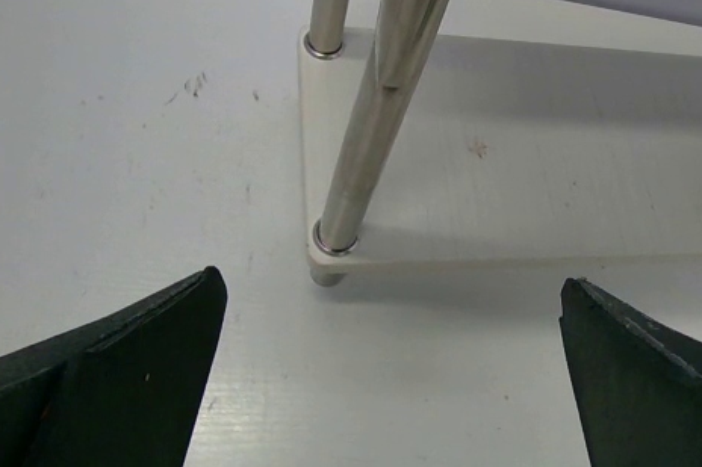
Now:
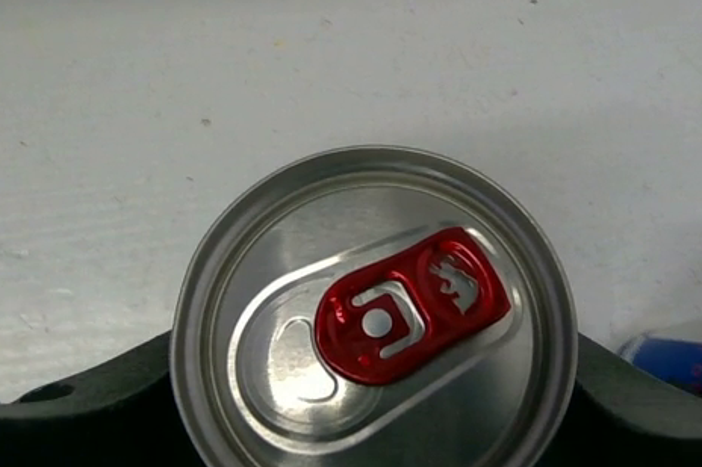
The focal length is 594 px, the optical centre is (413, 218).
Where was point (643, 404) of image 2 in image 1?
on the gripper
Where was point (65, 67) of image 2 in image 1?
[449, 362]
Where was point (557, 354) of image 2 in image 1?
on the gripper
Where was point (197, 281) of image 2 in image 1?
moved
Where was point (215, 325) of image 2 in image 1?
moved
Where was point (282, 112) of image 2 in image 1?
[545, 398]
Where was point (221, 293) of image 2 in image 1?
moved
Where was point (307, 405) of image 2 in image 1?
out of view
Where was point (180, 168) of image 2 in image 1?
[500, 424]
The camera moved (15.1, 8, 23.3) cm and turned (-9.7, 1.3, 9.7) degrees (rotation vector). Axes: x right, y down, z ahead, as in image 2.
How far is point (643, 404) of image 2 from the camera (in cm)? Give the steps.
Same point in image 1: it moves with the camera, so can't triangulate
Estimated depth ≈ 7.1 cm
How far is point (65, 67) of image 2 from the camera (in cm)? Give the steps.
Same point in image 1: (449, 362)
Lens distortion: small
Corrected for the turn = (449, 362) rotated by (9.7, -1.3, -9.7) degrees = (450, 252)
Disparity in x = 450 − 65 = 385 px
Pixels from centre = 450 − 413 = 37 px
Depth = (focal length × move right − pixels from centre × move ahead) / disparity = (594 × 15.1 − 37 × 23.3) / 385 = (8969.4 − 862.1) / 385 = 8107.3 / 385 = 21.1 cm
